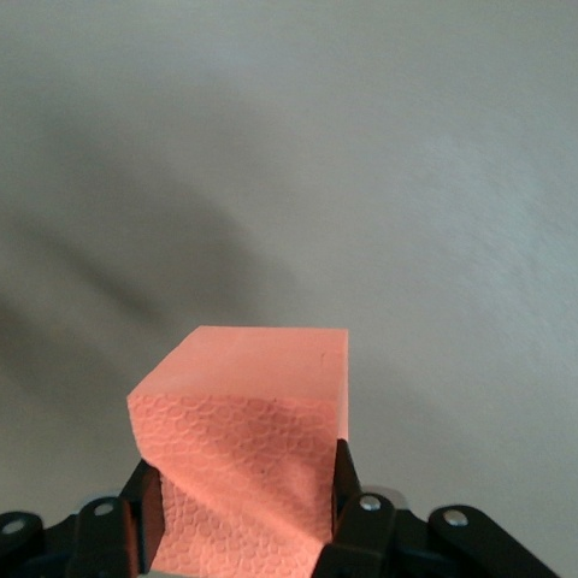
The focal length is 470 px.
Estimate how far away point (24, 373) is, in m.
0.316
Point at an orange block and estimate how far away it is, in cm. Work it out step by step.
Pixel: (237, 416)
Edges: (140, 452), (334, 452)
Apparent size = 334 - 140 = 194 px
True size ≈ 5.5 cm
Distance = focal length · true size / apparent size = 470 · 5.5 / 194 = 13.3 cm
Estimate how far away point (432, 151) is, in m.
0.254
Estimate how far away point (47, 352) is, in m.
0.310
